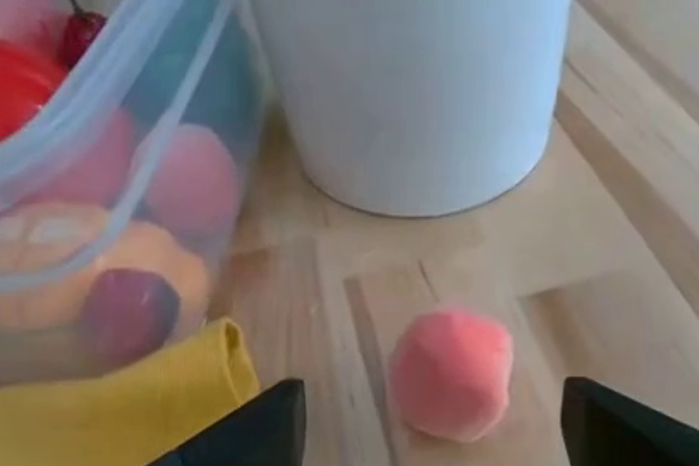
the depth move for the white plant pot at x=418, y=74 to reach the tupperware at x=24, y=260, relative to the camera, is closer
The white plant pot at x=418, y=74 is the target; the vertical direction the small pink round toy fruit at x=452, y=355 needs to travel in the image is up.
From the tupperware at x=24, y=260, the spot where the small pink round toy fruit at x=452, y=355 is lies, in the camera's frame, 2.9 in right, 0.7 in down and 1.4 in forward.
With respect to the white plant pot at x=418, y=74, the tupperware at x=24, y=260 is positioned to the left in the frame.
